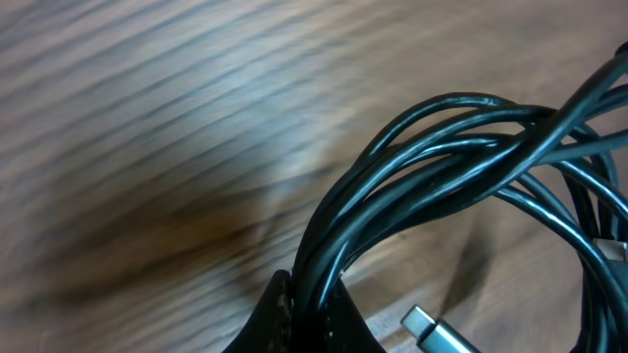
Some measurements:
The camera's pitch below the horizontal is 73 degrees.
